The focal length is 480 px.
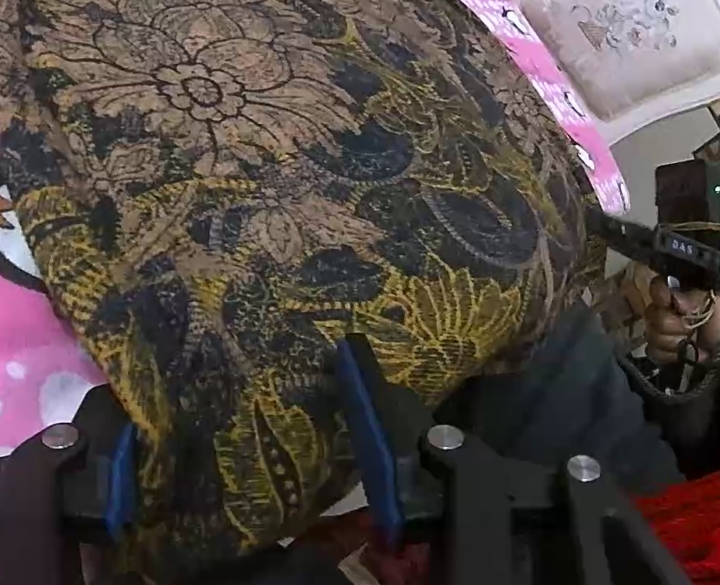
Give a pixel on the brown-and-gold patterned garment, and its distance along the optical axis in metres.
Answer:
(255,136), 0.158 metres

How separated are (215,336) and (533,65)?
568 mm

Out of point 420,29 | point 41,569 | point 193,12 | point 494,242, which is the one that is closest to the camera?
point 41,569

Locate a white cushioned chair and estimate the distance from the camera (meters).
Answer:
[637,11], 0.688 meters

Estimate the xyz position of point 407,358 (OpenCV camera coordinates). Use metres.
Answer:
(0.015, 0.021, 0.151)

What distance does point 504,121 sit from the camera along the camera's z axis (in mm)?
335

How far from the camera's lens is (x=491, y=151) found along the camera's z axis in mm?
256

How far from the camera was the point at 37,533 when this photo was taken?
0.049m

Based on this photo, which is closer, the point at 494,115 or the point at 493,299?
the point at 493,299

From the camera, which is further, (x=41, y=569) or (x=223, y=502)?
(x=223, y=502)

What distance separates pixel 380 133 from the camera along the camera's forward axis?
0.671ft

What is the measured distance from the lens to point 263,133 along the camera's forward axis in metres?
0.161

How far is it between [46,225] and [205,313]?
43 mm

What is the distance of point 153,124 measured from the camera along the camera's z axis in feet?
0.433

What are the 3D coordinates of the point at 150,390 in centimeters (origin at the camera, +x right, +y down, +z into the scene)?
(-3.9, 2.0, 8.4)

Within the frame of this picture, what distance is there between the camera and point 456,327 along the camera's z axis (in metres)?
0.168

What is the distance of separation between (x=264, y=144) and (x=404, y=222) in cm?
6.0

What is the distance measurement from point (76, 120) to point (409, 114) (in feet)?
0.533

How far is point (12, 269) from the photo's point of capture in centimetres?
9.0
